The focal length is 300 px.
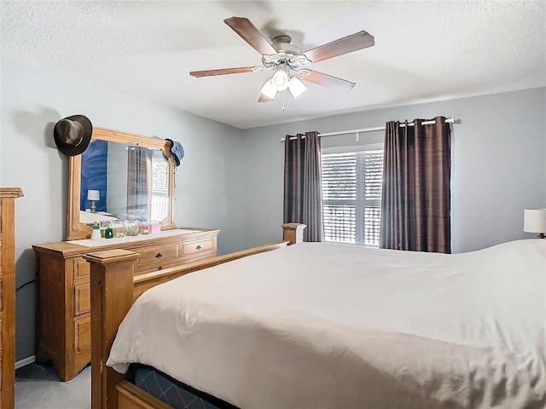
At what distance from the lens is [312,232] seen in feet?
12.6

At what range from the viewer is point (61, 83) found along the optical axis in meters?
2.53

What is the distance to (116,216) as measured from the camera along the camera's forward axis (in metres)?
2.92

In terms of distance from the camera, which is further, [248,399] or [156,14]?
[156,14]

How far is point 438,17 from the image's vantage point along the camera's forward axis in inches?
67.8

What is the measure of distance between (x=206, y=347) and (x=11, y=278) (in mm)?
1482

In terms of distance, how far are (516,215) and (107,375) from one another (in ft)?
11.5

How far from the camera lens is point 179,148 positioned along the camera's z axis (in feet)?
11.3

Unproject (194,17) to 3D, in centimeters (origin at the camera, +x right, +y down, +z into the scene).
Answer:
(-45, -109, 174)

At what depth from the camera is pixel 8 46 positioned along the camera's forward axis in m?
2.04

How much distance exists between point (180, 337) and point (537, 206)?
3322 mm

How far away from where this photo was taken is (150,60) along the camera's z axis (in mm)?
2271

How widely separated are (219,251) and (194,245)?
1.07 meters

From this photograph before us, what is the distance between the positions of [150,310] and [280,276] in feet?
2.16

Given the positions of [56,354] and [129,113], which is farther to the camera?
[129,113]

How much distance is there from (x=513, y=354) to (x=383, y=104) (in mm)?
3042

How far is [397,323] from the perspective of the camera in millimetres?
1007

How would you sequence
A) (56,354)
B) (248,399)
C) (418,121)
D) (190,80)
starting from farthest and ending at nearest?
1. (418,121)
2. (190,80)
3. (56,354)
4. (248,399)

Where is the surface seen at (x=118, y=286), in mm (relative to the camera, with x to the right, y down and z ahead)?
(-672, 357, 1294)

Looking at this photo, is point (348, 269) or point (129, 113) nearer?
point (348, 269)

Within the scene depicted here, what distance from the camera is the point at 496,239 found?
2.97 metres

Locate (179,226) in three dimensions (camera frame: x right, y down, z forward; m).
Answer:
(-1.13, 0.26, 3.61)

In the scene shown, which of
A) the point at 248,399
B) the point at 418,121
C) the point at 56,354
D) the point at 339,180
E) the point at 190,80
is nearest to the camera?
the point at 248,399
